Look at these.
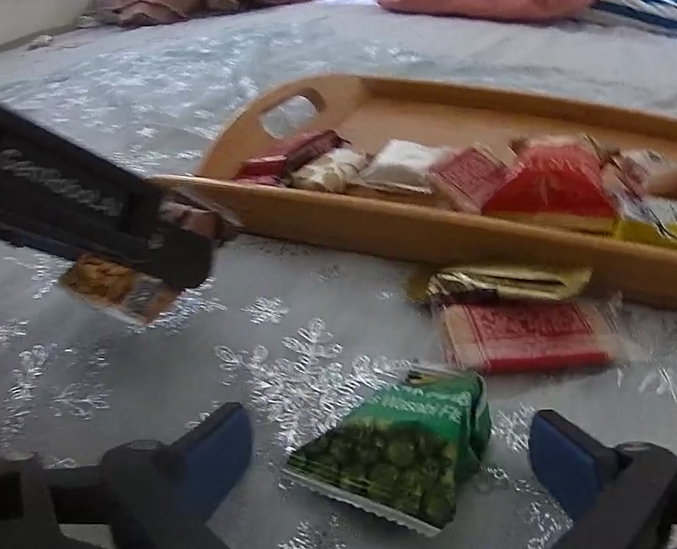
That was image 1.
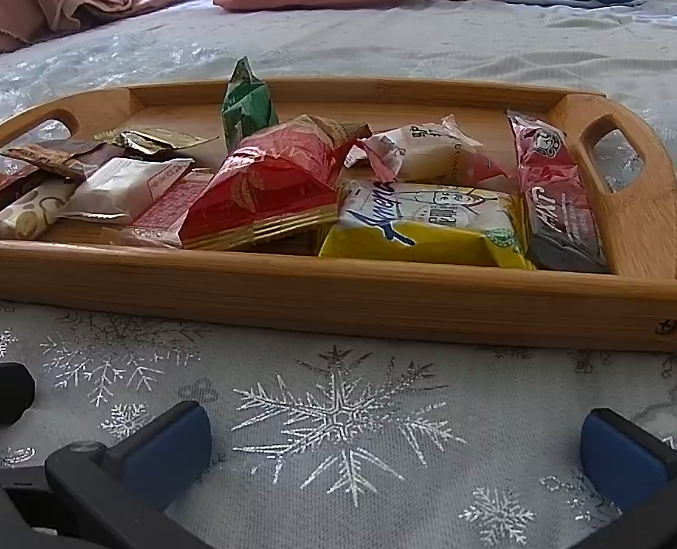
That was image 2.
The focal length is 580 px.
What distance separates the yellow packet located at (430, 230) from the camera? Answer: Approx. 184 millimetres.
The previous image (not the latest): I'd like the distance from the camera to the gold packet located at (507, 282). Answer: Approx. 215 millimetres.
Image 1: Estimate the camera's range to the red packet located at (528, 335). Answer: Approx. 196 millimetres.
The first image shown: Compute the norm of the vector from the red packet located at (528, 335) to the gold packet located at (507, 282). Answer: Approx. 26 millimetres.
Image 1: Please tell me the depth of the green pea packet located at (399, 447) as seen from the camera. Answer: Approx. 137 millimetres.
